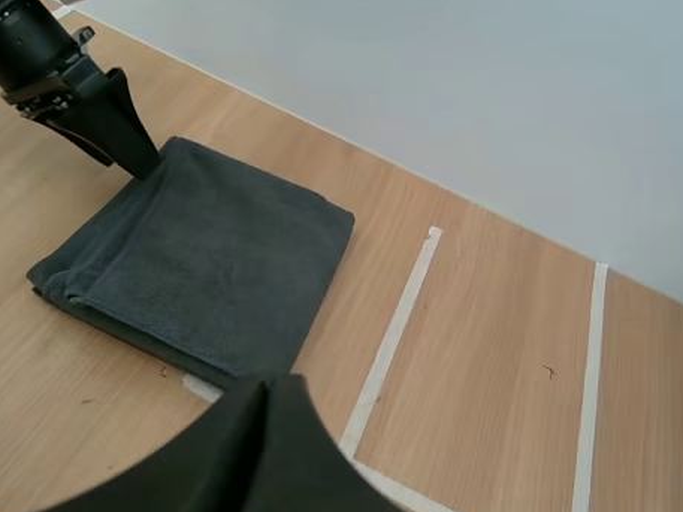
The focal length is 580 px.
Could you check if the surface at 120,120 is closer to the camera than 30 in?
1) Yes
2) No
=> 1) Yes
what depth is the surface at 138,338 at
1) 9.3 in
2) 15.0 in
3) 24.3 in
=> 2) 15.0 in
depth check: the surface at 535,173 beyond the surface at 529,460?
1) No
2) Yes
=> 2) Yes
